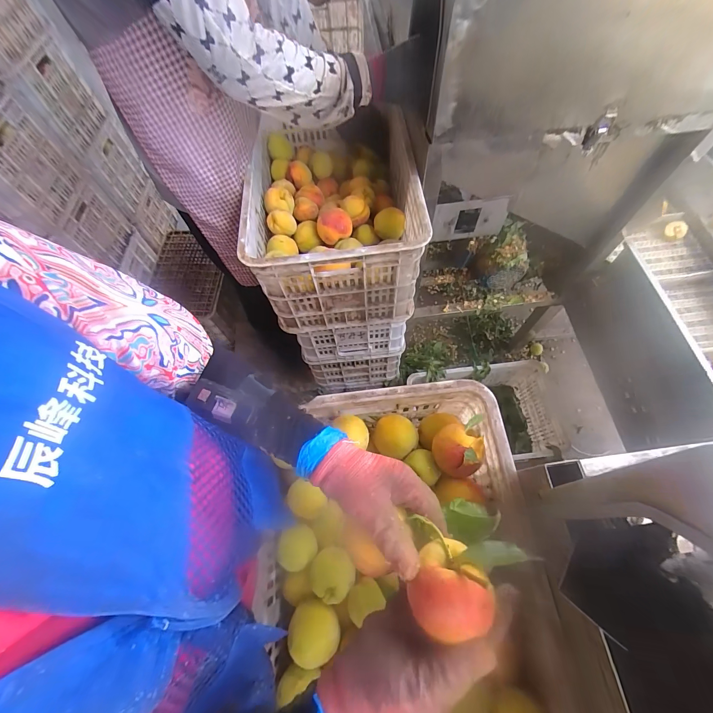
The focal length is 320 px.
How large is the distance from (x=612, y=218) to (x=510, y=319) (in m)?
0.76

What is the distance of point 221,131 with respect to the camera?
58.8 cm

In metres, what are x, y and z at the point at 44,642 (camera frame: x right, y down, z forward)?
(-0.130, 0.120, 0.134)

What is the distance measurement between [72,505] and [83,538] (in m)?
0.02

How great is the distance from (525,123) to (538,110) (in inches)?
1.10

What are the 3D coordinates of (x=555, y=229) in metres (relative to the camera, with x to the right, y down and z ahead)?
(0.567, -0.359, 0.912)

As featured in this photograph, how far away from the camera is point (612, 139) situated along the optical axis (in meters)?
0.65

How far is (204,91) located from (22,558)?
2.170 feet

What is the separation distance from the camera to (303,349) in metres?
1.01

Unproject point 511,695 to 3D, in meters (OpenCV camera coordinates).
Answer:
(0.167, 0.365, 0.340)

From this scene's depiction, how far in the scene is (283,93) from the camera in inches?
19.48

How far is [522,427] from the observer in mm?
1349

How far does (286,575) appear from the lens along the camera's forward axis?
464mm

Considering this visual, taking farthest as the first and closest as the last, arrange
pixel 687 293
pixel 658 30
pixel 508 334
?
pixel 508 334 → pixel 687 293 → pixel 658 30

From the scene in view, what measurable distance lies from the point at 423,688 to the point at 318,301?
630 millimetres

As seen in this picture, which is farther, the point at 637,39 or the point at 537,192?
the point at 537,192

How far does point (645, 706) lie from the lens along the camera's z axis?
0.912 ft

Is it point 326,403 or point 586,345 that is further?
point 586,345

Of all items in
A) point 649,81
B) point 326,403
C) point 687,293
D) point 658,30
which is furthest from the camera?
point 687,293

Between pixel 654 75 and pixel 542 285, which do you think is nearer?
pixel 654 75

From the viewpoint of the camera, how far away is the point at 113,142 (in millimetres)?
1367

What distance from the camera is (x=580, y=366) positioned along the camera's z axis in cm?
148.3

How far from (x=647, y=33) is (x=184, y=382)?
862mm
